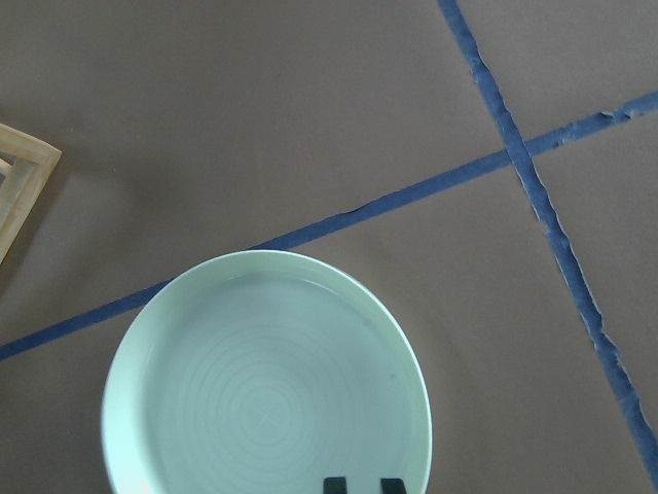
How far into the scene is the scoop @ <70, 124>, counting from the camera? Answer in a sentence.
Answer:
There isn't a scoop in this view.
For the spot at <145, 385> and the spot at <99, 120>, whose distance to the camera is larger? Answer in a sentence.
Answer:
The spot at <99, 120> is the farther one.
The spot at <291, 67> is how far from the camera? Tell me briefly.
Answer:
Approximately 12.2in.
